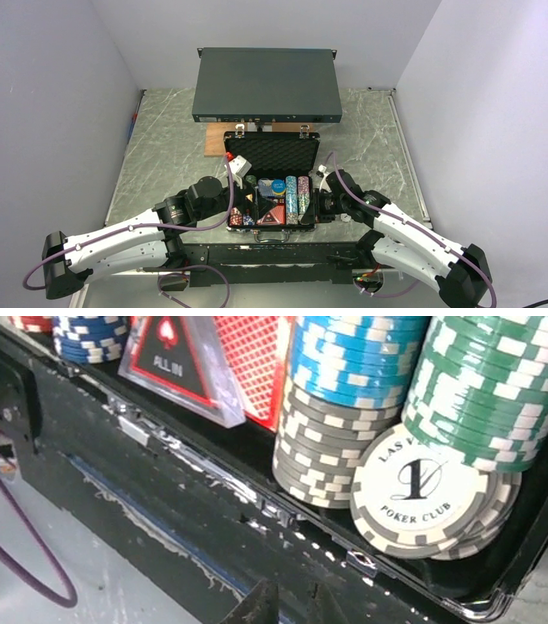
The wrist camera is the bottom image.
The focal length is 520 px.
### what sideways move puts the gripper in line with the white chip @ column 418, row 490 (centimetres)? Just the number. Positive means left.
-3.7

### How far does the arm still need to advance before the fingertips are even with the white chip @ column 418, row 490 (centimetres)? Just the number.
2.4

